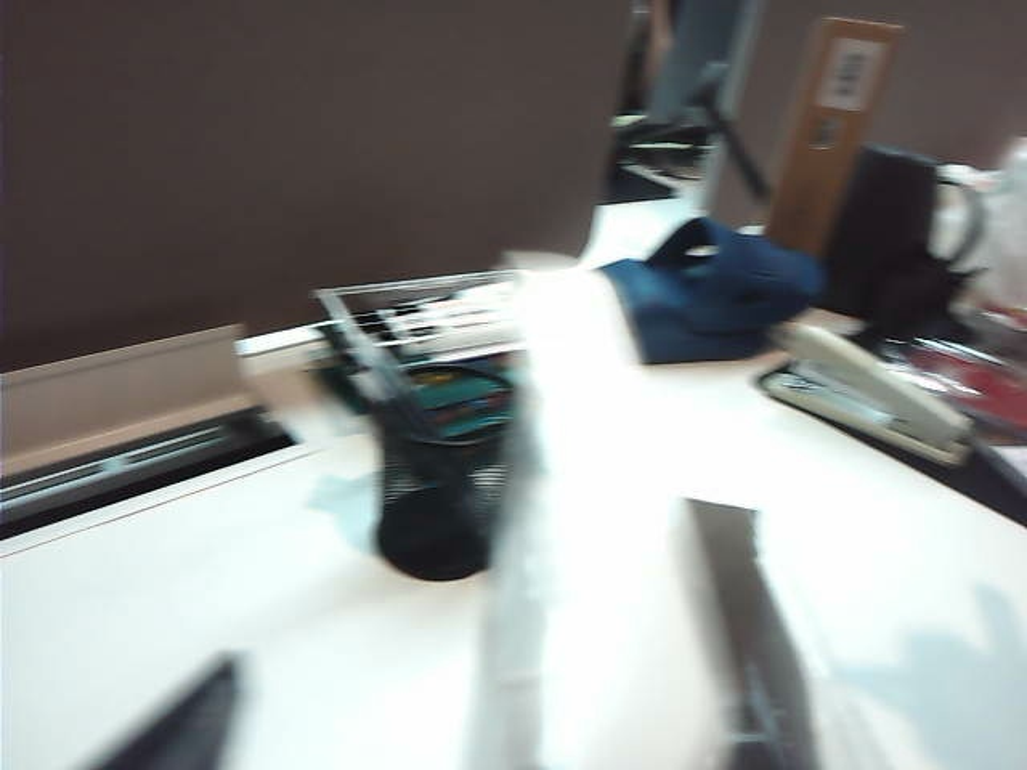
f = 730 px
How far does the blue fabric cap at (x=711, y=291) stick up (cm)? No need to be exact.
around 11 cm

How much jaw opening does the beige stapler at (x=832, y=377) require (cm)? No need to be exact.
around 6 cm

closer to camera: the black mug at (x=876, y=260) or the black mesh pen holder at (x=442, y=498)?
the black mesh pen holder

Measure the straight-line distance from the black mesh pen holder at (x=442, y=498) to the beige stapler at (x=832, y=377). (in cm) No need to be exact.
around 37 cm

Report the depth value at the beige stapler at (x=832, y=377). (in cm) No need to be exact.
around 63 cm

